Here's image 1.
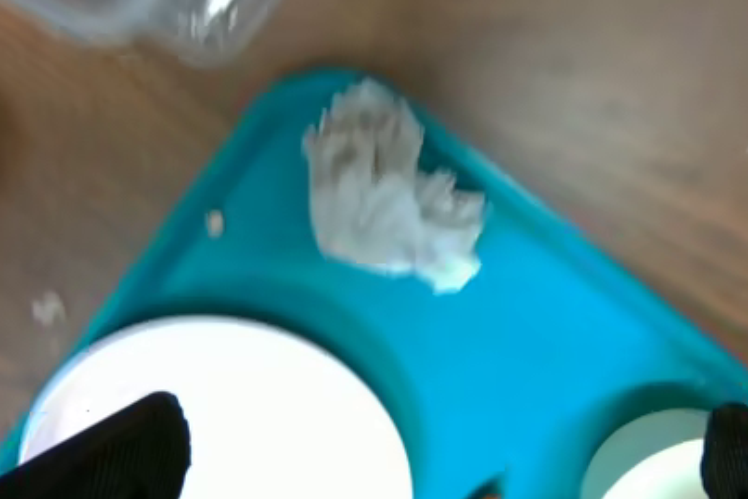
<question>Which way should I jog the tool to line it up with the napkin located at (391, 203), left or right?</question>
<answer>left</answer>
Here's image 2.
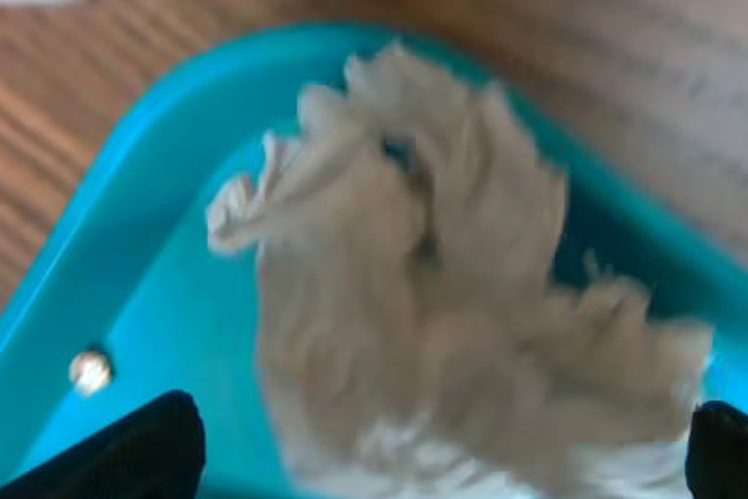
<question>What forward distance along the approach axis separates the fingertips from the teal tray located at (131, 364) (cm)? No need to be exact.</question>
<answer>3</answer>
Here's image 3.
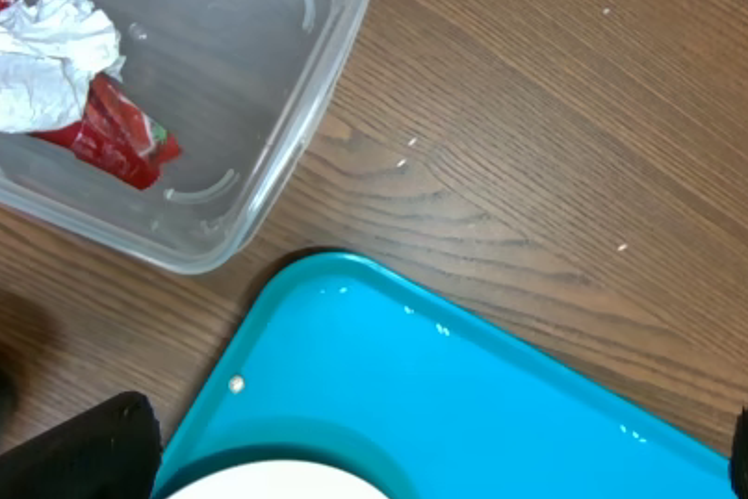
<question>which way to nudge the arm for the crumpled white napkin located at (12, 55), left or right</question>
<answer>left</answer>
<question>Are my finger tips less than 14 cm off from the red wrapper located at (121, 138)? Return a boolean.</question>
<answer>false</answer>
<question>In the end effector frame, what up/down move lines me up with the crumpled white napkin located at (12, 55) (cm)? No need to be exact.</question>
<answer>up: 2</answer>
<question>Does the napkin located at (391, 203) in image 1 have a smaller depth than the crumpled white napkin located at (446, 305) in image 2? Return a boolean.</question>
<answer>false</answer>
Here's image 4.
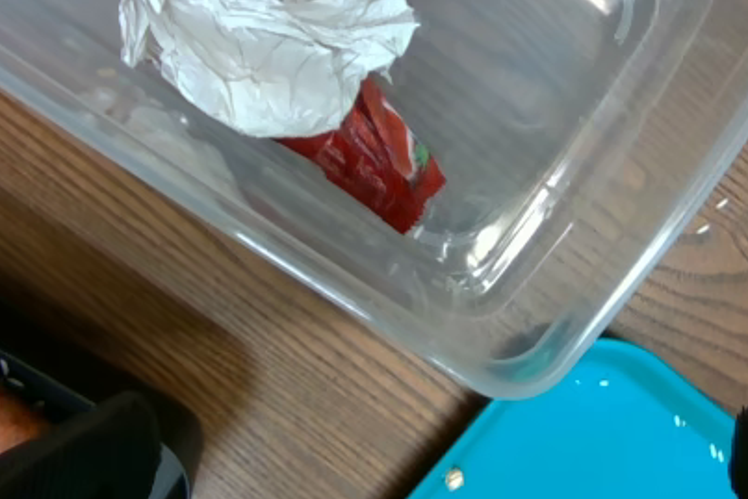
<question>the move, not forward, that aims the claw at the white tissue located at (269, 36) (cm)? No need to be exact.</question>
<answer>left: 6, up: 4</answer>
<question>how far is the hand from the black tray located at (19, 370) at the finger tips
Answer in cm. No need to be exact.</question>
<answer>22</answer>
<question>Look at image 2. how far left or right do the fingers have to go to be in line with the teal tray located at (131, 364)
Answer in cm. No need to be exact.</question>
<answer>left: 7</answer>
